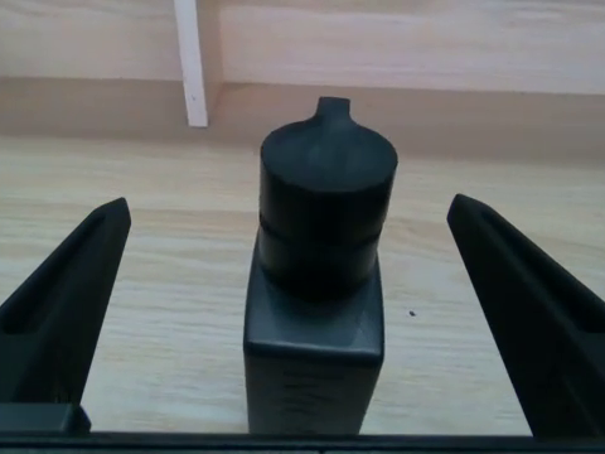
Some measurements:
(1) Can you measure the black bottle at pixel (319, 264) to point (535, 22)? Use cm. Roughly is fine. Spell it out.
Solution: Forty-three centimetres.
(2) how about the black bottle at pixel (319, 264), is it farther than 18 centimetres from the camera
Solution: No.
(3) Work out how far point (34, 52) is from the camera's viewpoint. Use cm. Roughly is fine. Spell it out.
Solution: Forty-six centimetres.
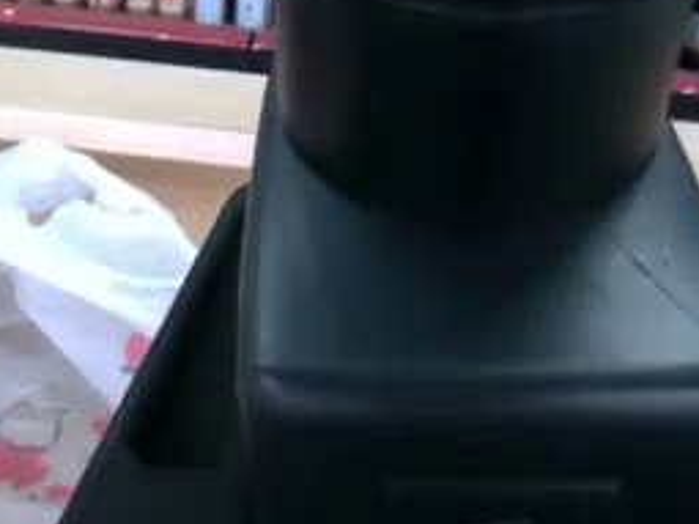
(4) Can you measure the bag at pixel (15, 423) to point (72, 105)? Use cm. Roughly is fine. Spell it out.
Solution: Nineteen centimetres.
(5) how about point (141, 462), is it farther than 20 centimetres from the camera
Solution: No.
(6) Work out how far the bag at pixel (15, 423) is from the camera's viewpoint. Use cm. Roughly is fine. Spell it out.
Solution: Fifty-four centimetres.
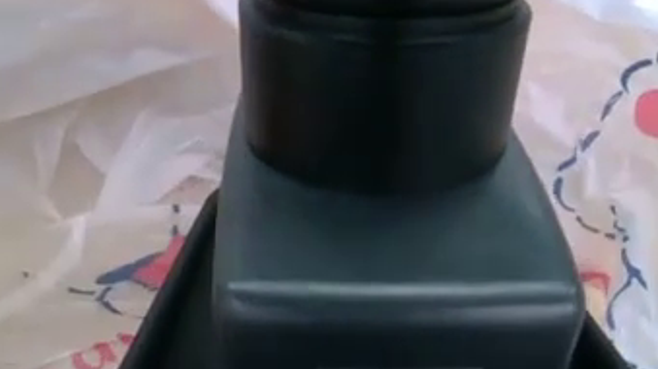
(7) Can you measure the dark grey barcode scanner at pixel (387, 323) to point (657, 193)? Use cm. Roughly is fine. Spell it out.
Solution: Eleven centimetres.
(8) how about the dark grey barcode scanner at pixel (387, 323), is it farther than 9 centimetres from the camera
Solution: No.
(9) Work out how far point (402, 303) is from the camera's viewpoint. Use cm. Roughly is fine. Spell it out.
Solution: Seven centimetres.
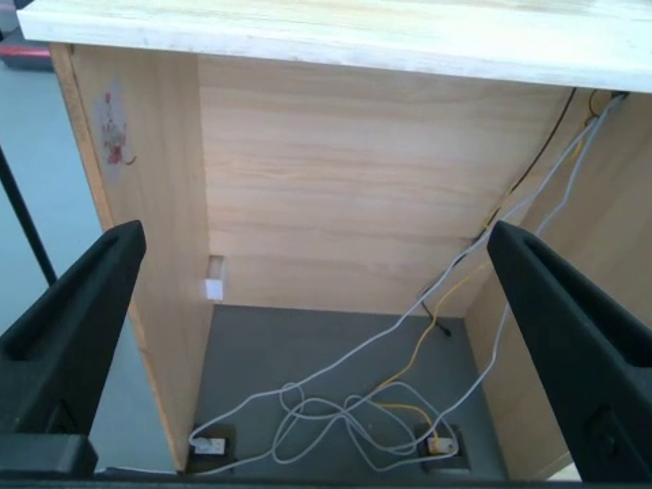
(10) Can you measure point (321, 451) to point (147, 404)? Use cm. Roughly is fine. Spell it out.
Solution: Forty-four centimetres.
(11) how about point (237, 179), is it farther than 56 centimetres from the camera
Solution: Yes.
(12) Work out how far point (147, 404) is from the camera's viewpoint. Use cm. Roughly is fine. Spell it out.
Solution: One hundred ten centimetres.
